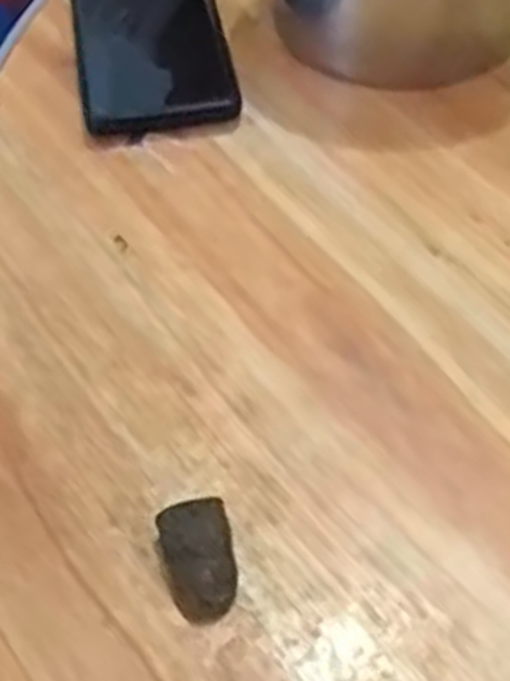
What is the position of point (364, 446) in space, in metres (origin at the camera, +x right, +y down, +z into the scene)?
(0.041, 0.040, 0.377)

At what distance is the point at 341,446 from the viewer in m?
0.376

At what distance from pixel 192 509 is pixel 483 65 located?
12.05 inches

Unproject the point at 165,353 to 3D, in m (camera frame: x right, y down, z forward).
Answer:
(-0.036, 0.006, 0.403)

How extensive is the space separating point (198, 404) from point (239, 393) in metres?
0.016

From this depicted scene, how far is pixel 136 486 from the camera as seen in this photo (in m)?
0.364

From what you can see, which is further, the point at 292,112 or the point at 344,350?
the point at 292,112

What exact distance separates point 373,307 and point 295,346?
0.037m

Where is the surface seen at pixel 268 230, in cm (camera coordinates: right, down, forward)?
(0.5, -4.7, 45.0)

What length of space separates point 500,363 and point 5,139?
0.867 ft

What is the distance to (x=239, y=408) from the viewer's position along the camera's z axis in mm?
386

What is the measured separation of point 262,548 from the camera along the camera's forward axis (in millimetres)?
346

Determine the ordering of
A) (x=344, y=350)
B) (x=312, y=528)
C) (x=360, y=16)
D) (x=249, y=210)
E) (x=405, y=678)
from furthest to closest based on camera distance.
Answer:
(x=360, y=16) > (x=249, y=210) > (x=344, y=350) > (x=312, y=528) > (x=405, y=678)

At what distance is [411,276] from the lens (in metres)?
0.432

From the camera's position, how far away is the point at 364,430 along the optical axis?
15.02 inches

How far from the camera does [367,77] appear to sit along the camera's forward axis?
0.545m

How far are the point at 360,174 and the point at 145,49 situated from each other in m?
0.674

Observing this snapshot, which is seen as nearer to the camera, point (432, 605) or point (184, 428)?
point (432, 605)

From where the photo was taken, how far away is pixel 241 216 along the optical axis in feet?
1.503

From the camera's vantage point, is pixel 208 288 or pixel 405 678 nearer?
pixel 405 678

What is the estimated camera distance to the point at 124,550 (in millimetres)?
345

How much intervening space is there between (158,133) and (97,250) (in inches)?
3.15

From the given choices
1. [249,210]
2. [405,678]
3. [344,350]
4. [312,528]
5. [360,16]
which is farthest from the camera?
[360,16]
